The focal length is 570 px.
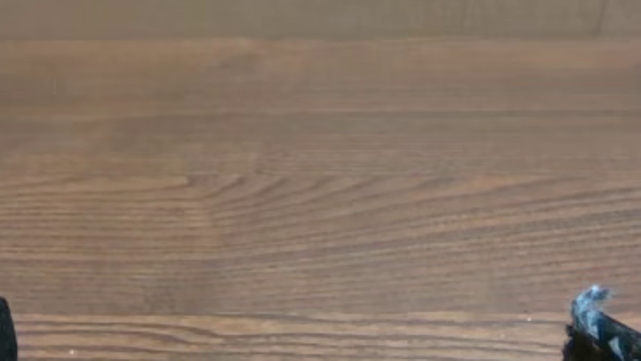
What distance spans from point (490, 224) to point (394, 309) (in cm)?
9.5

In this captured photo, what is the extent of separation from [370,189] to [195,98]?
19.0 centimetres

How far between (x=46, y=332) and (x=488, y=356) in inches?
8.72

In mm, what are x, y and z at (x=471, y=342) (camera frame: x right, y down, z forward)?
(74, 79, 290)

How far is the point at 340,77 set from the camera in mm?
518

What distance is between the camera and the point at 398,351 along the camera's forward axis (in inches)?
11.25

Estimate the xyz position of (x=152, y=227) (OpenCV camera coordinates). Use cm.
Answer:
(-10.5, 2.9, 35.4)

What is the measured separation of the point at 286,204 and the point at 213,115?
13.0 cm

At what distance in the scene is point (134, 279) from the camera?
31.9cm

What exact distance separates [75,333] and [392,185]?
0.214 meters

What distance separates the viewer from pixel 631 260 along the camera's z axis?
337 millimetres

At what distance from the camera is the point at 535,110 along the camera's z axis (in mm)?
473

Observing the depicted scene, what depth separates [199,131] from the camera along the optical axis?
17.50 inches

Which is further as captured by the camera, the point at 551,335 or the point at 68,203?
the point at 68,203

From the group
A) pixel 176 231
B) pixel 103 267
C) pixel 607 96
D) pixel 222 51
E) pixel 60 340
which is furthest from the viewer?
pixel 222 51

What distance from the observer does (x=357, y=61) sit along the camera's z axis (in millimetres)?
545

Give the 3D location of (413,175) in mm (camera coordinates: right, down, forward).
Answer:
(65, -5, 400)

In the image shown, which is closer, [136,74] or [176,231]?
[176,231]

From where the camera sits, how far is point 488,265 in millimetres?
332

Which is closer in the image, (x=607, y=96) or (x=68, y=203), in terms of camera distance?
(x=68, y=203)

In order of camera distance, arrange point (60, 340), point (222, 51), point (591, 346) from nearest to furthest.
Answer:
point (591, 346) → point (60, 340) → point (222, 51)

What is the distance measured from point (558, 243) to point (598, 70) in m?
0.262

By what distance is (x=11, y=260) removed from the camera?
329 millimetres
